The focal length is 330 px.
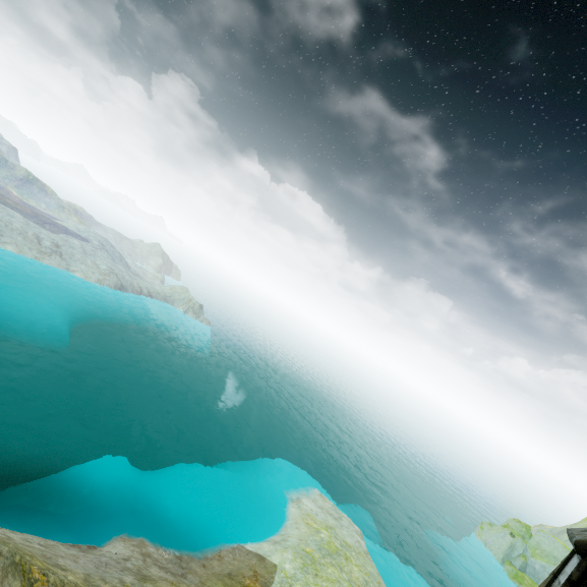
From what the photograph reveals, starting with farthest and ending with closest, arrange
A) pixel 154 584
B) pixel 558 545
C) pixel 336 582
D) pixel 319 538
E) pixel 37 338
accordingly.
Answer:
1. pixel 558 545
2. pixel 37 338
3. pixel 319 538
4. pixel 336 582
5. pixel 154 584

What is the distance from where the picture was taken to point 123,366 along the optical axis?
48.1 metres

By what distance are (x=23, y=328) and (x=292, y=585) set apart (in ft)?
103

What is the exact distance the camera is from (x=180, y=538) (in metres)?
16.0

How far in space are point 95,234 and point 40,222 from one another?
1007 centimetres

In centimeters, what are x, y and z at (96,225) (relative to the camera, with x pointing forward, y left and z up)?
(7715, 4761, 1645)

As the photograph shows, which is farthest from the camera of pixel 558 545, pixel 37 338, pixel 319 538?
pixel 558 545

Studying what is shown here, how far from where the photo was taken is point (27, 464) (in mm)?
26401

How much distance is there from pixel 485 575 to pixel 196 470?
117 feet

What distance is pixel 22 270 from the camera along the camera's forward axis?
36.3 meters

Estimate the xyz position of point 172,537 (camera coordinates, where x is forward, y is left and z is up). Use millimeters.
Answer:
(15740, 5760, -11556)

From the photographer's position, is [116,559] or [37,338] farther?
[37,338]

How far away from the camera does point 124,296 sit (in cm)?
4918

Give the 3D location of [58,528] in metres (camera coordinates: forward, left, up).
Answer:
(14.19, 10.12, -10.09)

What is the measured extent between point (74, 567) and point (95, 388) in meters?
35.8

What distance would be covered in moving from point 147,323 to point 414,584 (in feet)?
157

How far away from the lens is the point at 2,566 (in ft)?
18.8

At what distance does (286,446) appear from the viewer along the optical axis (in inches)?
2285

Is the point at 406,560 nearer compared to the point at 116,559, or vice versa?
the point at 116,559

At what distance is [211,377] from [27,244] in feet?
109

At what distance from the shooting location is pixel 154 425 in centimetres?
4006

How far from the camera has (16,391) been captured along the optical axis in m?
29.6
